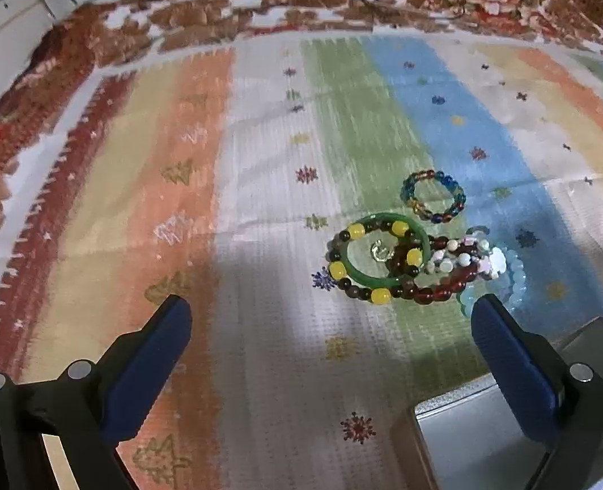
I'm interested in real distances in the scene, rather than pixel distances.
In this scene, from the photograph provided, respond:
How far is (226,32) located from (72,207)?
46.7cm

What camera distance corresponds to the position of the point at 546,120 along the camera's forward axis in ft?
1.213

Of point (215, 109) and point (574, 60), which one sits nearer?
point (215, 109)

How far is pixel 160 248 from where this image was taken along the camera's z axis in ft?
0.970

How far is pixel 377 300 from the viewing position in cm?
25.1

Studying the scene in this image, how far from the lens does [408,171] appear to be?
1.091 ft

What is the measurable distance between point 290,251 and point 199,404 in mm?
141

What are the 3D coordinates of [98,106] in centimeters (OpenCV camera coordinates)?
(-33.7, -21.2, 46.5)

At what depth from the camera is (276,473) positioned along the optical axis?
183 millimetres

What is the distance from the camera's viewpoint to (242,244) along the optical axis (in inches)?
11.55

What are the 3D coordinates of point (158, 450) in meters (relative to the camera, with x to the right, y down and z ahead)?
(-0.097, 0.140, 0.190)

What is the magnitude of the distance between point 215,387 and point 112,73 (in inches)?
23.56

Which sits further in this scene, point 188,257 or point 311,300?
point 188,257

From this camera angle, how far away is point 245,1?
0.662 metres

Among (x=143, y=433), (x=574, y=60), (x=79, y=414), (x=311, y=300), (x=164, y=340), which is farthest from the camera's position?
(x=574, y=60)

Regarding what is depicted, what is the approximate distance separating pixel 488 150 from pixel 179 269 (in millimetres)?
343

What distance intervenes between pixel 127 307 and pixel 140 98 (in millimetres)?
352

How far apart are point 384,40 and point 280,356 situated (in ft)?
1.816

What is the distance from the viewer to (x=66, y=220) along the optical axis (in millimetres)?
326

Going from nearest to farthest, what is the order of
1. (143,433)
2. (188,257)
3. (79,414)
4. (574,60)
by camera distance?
1. (79,414)
2. (143,433)
3. (188,257)
4. (574,60)

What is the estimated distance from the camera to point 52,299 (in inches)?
10.48

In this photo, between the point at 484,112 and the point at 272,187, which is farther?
the point at 484,112

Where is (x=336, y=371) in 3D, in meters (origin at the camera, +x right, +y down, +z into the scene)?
(0.023, 0.086, 0.226)
